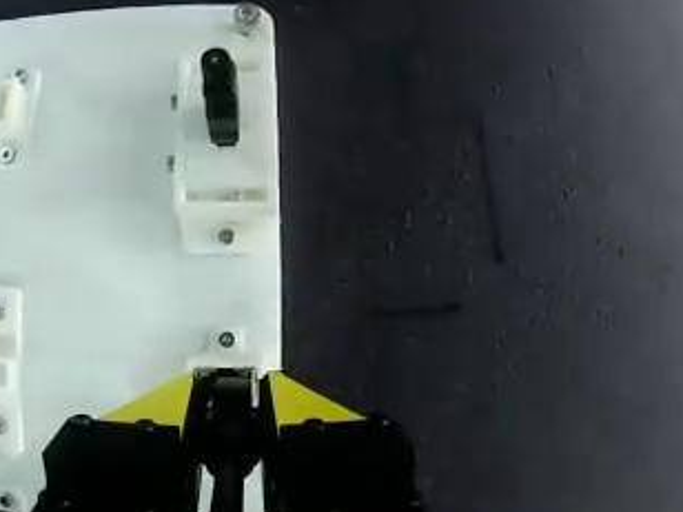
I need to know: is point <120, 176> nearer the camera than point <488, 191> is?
yes
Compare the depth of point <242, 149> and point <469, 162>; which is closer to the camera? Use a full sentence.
Comparing point <242, 149> with point <469, 162>, the nearer to the camera is point <242, 149>.
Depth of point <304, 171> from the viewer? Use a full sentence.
The camera sees point <304, 171> at a depth of 163 mm.
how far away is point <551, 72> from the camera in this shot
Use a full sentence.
The camera sees point <551, 72> at a depth of 194 mm.
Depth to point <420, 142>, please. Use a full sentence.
Seen from the camera, point <420, 142> lies at a depth of 175 mm.
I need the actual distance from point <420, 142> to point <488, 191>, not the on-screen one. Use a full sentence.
Point <420, 142> and point <488, 191> are 34 mm apart.
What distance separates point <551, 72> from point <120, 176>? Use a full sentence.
Measured in 3D, the distance from point <551, 72> to point <120, 176> is 191 mm.
